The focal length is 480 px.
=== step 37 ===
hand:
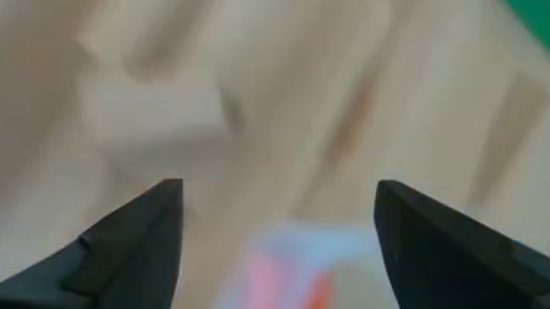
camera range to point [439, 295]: 8.4 cm
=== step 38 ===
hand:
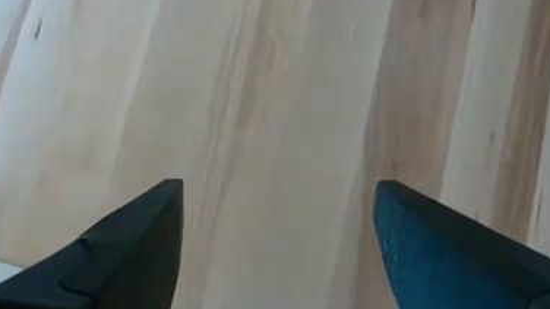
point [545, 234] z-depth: 24.6 cm
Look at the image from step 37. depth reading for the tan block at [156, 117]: 22.5 cm
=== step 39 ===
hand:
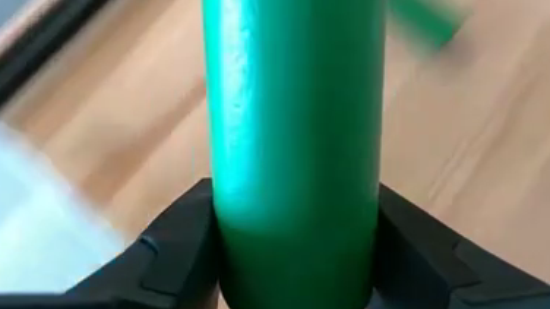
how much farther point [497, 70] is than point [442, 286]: 23.1 cm
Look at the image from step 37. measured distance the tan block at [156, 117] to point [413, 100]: 14.8 cm
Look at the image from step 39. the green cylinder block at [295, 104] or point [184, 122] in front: the green cylinder block at [295, 104]
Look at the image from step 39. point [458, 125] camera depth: 28.9 cm
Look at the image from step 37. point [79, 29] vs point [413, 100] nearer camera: point [79, 29]
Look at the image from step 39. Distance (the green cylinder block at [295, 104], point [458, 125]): 24.1 cm
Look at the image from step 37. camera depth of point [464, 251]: 7.6 cm
